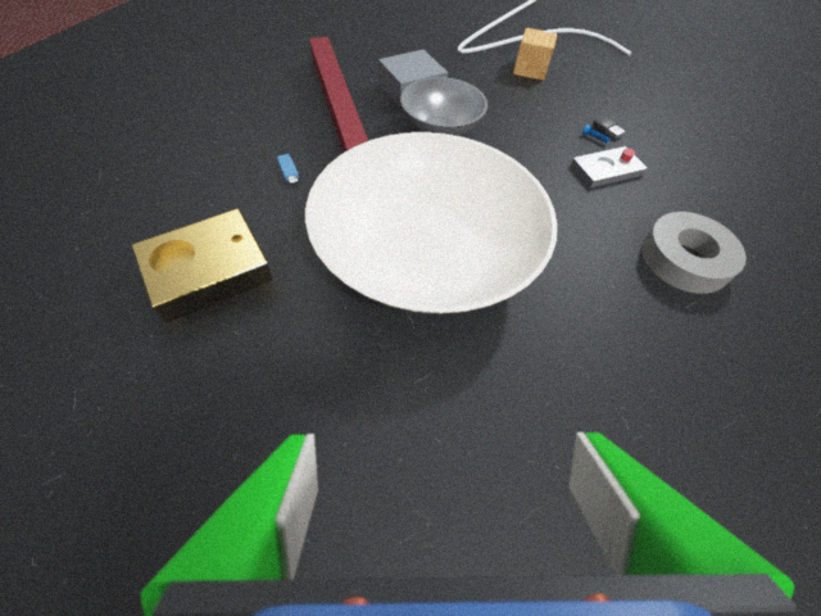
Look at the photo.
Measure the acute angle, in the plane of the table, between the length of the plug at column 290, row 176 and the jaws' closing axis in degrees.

approximately 66 degrees

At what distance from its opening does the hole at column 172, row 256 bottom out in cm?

approximately 0.9 centimeters

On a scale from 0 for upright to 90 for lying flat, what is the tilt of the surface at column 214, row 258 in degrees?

approximately 90 degrees

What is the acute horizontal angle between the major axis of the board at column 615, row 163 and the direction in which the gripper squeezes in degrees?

approximately 20 degrees

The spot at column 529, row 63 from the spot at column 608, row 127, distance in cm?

approximately 12.6 centimeters

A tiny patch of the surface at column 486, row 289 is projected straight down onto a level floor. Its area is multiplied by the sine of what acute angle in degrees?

approximately 50 degrees

